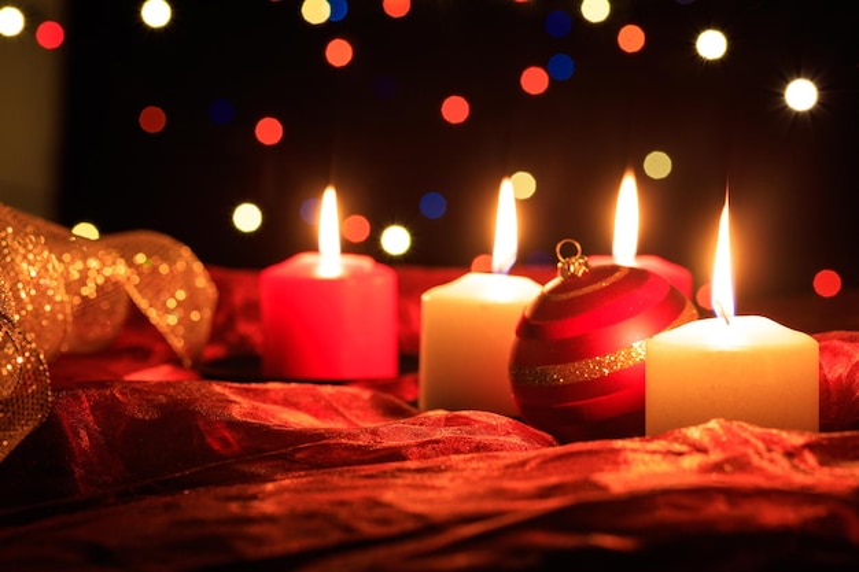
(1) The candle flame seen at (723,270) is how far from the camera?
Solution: 56.2 centimetres
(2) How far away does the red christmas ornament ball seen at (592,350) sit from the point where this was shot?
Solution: 55.8 centimetres
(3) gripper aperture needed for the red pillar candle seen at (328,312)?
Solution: 5.7 centimetres
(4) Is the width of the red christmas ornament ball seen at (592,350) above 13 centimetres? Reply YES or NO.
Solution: NO
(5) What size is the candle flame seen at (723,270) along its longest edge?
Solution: 3.9 centimetres
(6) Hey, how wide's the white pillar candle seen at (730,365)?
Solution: 5.3 centimetres
